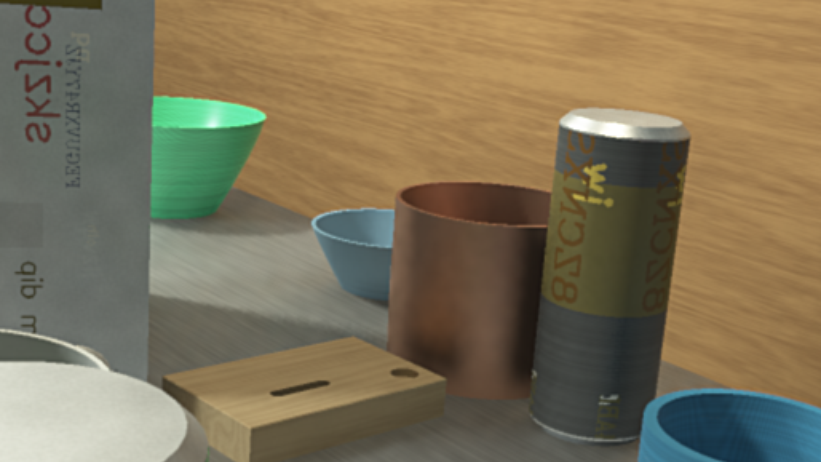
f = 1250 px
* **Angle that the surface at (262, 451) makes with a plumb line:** 0°
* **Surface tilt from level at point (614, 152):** 90°
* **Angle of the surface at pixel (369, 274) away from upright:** 28°
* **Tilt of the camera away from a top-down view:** 76°
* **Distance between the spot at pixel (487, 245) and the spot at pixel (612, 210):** 0.071 meters
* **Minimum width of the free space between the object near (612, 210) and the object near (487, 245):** 0.008 meters
